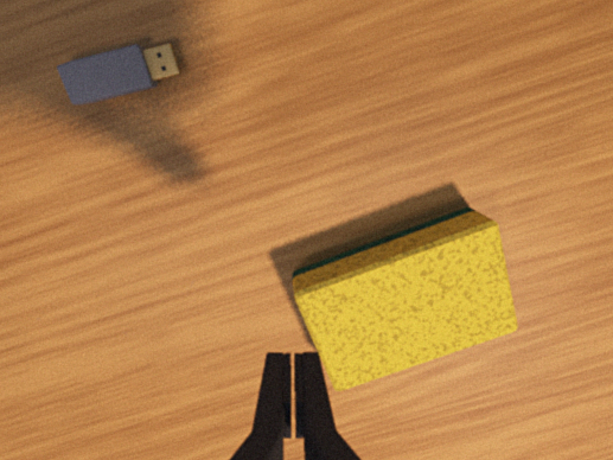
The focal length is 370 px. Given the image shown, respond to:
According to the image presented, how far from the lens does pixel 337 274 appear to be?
17.8 centimetres

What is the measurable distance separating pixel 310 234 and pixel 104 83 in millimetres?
115

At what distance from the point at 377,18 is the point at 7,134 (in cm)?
17.4

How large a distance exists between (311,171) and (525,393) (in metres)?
0.204

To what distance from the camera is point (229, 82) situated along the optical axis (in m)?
0.164

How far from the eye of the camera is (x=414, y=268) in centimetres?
17.5

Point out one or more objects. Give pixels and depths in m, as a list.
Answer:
- USB stick (117,72): 0.149 m
- sponge (407,298): 0.181 m

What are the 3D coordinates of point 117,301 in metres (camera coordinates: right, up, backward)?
(-0.102, -0.039, -0.196)

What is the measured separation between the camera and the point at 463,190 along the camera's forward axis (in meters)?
0.192

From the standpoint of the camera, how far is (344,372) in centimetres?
19.3

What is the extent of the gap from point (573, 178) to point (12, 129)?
0.275 metres

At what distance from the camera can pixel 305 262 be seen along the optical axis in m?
0.198

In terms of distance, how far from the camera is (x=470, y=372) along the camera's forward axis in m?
0.234

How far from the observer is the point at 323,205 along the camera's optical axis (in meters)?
0.188

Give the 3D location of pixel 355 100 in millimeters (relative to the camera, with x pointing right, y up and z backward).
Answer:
(23, 61, -172)
